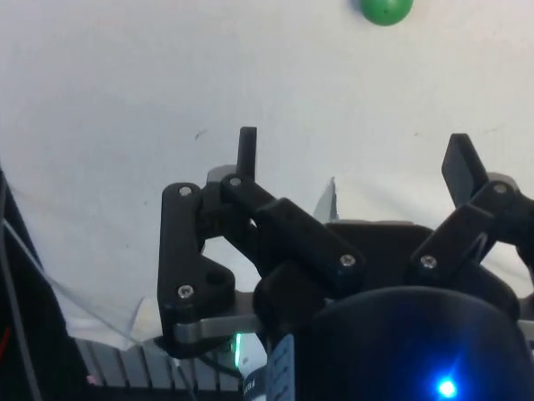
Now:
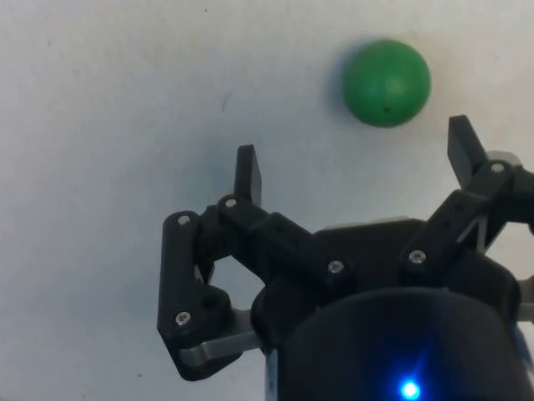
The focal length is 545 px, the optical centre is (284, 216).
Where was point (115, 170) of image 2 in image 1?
[186, 24]
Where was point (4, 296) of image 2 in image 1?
[65, 111]
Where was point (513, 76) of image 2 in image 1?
[460, 13]
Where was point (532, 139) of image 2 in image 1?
[463, 61]
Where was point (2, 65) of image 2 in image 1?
out of view
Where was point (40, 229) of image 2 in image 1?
[114, 60]
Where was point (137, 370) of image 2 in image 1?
[145, 198]
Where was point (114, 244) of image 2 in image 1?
[165, 83]
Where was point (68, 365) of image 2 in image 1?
[92, 183]
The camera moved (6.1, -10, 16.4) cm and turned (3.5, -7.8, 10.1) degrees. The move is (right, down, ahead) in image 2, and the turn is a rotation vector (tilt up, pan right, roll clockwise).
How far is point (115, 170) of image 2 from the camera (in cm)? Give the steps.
In image 1: (186, 24)
Lens distortion: small
With the camera's turn undone = (186, 24) rotated by (-3.5, 7.8, -10.1) degrees = (234, 77)
Disparity in x = 234 - 115 = 119 px
Pixels from centre = 234 - 284 = -50 px
Depth = (focal length * move right - pixels from centre * move ahead) / disparity = (545 * 6.1 - (-50) * 16.4) / 119 = (3324.5 - (-820)) / 119 = 4144.5 / 119 = 34.8 cm
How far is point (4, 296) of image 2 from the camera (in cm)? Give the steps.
In image 1: (65, 111)
Lens distortion: small
With the camera's turn undone = (65, 111) rotated by (-3.5, 7.8, -10.1) degrees = (137, 180)
Disparity in x = 137 - 4 = 133 px
Pixels from centre = 137 - 284 = -147 px
Depth = (focal length * move right - pixels from centre * move ahead) / disparity = (545 * 6.1 - (-147) * 16.4) / 133 = (3324.5 - (-2410.8)) / 133 = 5735.3 / 133 = 43.1 cm
